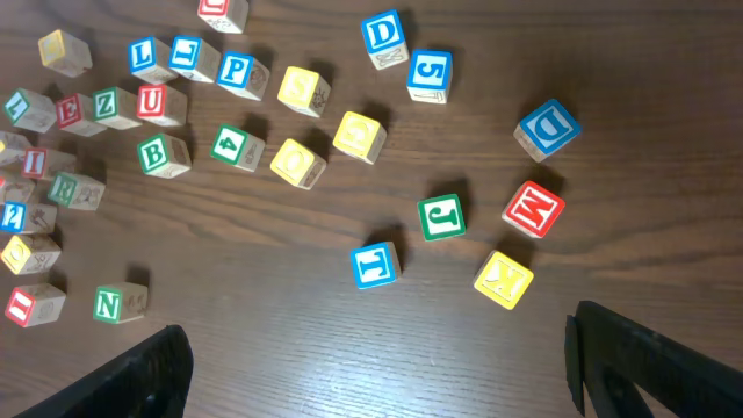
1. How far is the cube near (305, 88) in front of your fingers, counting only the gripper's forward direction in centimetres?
about 24.8 centimeters
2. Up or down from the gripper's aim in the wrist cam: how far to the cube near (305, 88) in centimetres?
up by 3.2 centimeters
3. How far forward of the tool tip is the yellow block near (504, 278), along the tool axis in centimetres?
about 14.5 centimeters
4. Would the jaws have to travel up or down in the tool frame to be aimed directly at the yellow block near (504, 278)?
down
